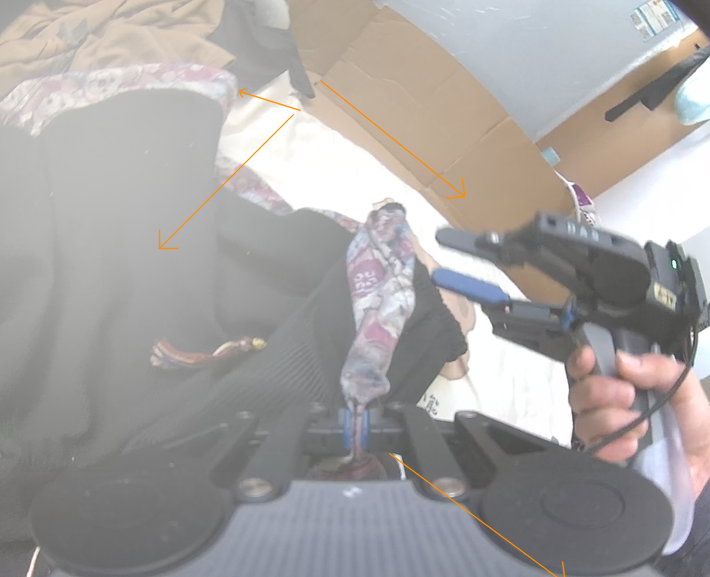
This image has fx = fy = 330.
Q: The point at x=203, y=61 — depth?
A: Around 22 cm.
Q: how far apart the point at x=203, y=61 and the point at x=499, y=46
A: They're about 48 cm apart.
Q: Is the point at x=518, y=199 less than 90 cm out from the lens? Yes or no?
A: Yes.
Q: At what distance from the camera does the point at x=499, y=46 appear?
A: Maybe 39 cm.
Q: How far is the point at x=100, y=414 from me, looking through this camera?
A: Roughly 13 cm from the viewpoint.
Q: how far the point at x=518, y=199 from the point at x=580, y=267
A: Around 43 cm.
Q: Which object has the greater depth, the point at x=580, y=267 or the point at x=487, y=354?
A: It would be the point at x=487, y=354.
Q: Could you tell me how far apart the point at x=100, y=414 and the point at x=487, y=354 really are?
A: 42 cm
